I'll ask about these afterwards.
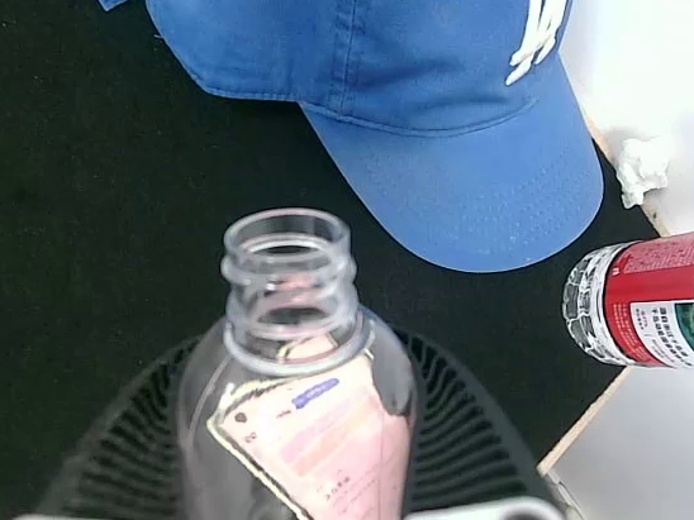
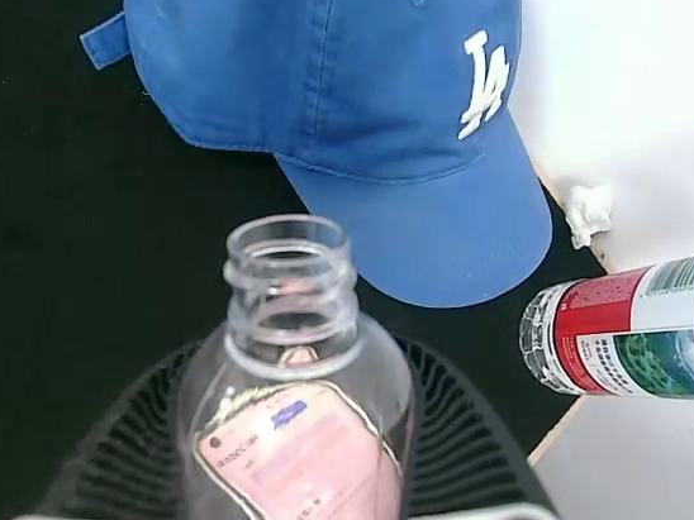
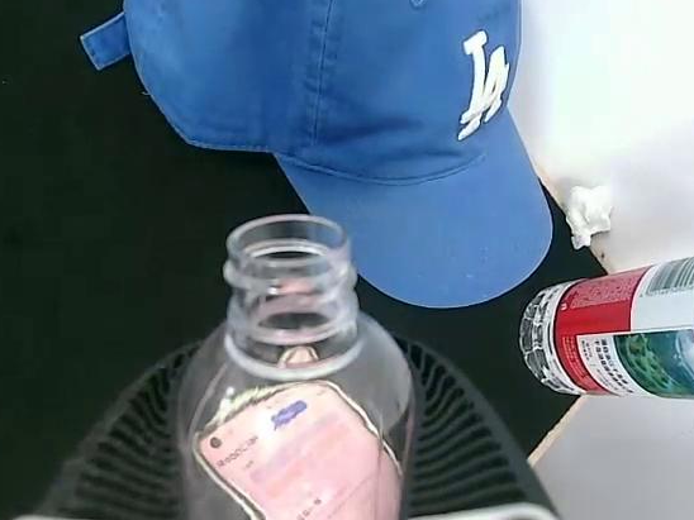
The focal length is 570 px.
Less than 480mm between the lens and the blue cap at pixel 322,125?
yes

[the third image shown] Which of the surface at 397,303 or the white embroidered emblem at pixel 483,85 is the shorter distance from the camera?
the white embroidered emblem at pixel 483,85

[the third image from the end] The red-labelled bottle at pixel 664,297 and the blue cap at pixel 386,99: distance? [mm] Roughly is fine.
135mm

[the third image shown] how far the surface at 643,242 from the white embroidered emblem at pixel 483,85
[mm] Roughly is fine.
174mm

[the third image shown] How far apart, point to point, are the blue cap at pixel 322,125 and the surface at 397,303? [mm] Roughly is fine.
103mm

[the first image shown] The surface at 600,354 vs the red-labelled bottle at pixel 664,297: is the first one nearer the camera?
no

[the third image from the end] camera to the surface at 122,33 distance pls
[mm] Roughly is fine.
241mm

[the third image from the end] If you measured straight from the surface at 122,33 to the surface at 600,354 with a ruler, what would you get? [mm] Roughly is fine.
264mm

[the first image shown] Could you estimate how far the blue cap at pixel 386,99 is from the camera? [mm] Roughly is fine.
223mm

